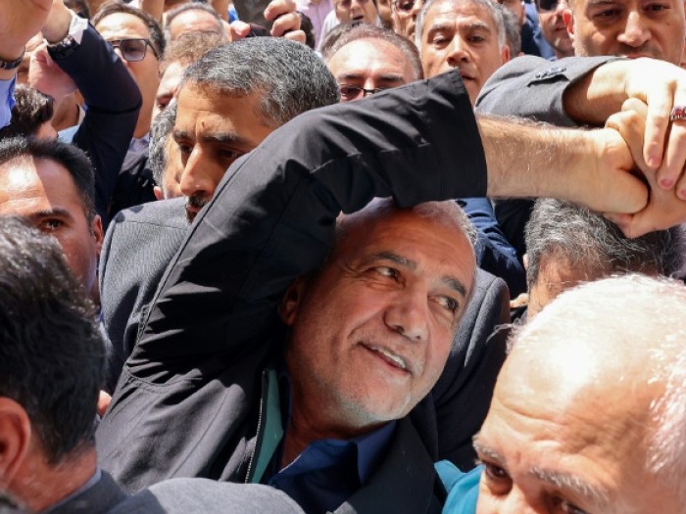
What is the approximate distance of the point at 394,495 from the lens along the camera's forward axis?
6.86 feet

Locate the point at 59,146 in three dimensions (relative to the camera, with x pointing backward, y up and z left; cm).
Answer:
(-338, 34, 87)

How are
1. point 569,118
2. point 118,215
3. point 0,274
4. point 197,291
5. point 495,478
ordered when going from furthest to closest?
1. point 118,215
2. point 569,118
3. point 197,291
4. point 495,478
5. point 0,274

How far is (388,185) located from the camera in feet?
6.61

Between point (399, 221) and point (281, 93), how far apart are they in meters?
0.79

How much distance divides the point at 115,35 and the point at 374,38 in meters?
1.38

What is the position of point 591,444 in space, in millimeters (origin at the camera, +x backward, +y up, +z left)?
(-1555, -270, -356)

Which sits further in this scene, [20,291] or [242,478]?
[242,478]

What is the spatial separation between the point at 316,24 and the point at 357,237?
5.69 meters

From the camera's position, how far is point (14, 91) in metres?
3.66

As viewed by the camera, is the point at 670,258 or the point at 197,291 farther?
the point at 670,258

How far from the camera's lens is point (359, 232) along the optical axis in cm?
224

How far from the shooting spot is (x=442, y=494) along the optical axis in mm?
2244

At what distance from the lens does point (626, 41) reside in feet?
11.6

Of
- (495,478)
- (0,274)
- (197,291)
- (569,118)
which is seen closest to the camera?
(0,274)

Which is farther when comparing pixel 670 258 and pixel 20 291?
pixel 670 258

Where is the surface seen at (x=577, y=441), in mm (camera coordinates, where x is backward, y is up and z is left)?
(-1570, -267, -340)

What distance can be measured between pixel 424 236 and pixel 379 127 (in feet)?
1.04

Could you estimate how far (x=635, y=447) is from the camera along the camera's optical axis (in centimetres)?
153

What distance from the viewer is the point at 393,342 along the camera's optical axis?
2.16 meters

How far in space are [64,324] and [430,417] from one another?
1.10 m

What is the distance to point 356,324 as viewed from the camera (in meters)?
2.18

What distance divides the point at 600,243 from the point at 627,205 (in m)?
0.50
